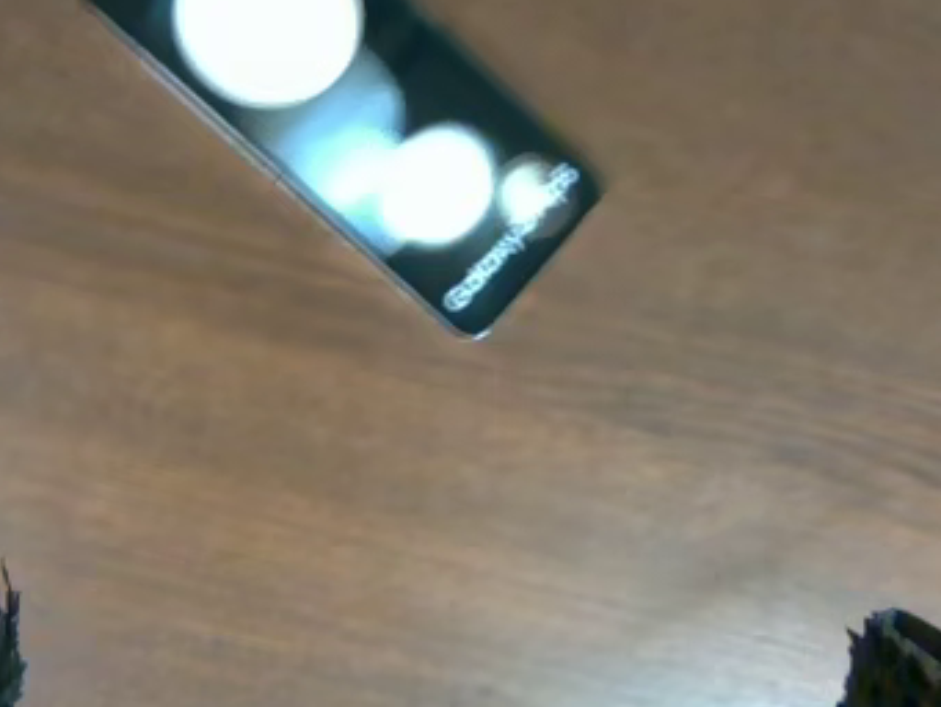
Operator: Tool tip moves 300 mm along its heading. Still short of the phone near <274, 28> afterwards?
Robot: no
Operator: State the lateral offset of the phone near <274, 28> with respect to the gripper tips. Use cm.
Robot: 5.5 left
